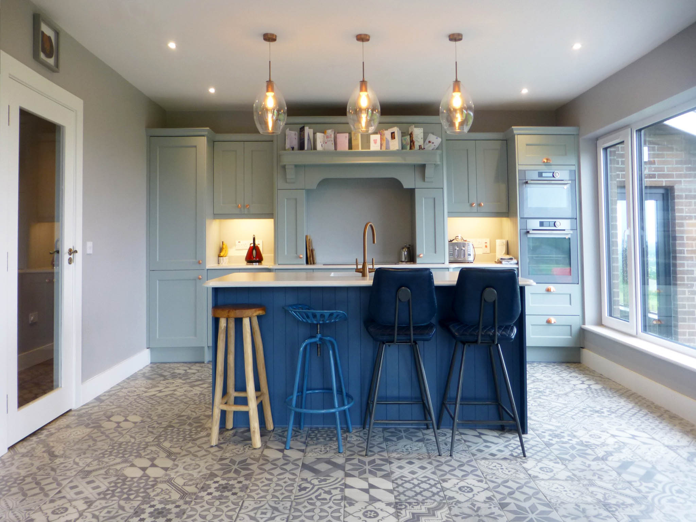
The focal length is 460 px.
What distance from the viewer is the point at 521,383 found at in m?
2.90

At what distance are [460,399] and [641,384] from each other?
1783 mm

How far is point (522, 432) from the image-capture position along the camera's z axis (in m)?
2.87

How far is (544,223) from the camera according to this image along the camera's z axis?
475 cm

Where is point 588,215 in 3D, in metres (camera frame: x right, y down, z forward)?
(2.45, -0.46, 4.71)

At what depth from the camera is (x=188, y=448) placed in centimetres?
268

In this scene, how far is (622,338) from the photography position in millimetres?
4031

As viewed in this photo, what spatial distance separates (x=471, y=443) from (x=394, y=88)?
330 centimetres

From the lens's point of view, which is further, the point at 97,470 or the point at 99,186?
the point at 99,186

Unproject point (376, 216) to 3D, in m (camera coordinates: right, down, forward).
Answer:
(0.32, -0.51, 5.30)

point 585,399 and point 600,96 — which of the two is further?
point 600,96

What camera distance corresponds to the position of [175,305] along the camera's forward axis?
4.71 m

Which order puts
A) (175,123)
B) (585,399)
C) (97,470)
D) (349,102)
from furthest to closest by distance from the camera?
(175,123) → (585,399) → (349,102) → (97,470)

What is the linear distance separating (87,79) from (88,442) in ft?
8.75

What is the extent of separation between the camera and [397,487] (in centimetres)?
222

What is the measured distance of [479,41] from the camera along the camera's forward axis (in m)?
3.49

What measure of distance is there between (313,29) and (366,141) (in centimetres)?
166

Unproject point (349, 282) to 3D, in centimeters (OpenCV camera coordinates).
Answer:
(1, 13, 280)

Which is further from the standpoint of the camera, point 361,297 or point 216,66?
point 216,66

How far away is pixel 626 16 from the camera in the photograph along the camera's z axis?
308 cm

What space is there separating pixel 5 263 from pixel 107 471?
1323 millimetres

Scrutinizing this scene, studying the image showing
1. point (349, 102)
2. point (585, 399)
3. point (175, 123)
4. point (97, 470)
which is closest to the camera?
point (97, 470)

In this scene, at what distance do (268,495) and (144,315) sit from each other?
305 cm
